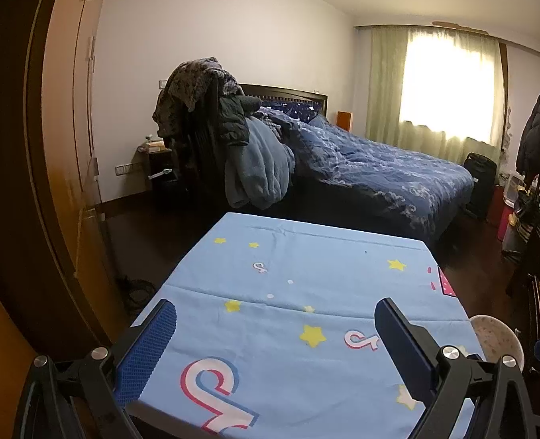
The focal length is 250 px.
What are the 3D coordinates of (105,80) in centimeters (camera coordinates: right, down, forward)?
(-141.8, -122.2, 149.5)

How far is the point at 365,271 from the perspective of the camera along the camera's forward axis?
471mm

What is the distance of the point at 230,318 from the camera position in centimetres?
34.5

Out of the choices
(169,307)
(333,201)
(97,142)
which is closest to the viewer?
(169,307)

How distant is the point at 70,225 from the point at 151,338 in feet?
1.107

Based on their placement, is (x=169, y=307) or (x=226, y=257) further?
(x=226, y=257)

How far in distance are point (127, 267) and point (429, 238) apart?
1.555 meters

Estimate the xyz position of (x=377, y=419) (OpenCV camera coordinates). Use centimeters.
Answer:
(12.6, 23.2, 19.3)

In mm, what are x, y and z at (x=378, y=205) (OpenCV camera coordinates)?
(401, -53, 846)

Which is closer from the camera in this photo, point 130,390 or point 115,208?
point 130,390

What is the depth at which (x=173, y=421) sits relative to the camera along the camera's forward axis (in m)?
0.188

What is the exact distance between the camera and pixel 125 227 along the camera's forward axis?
1.718 meters

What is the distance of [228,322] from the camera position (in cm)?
33.6

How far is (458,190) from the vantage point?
1.054m

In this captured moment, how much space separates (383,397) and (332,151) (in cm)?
107.1

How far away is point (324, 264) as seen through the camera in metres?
0.489

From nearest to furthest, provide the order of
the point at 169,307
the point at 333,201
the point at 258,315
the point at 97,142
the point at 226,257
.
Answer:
the point at 169,307 < the point at 258,315 < the point at 226,257 < the point at 333,201 < the point at 97,142

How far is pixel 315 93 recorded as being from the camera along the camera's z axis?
295.3 cm

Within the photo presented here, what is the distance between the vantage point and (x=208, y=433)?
182mm

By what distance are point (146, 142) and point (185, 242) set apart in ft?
3.523

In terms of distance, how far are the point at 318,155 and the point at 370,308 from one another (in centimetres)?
82.0

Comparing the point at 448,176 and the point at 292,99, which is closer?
the point at 448,176

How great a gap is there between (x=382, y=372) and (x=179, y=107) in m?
1.134
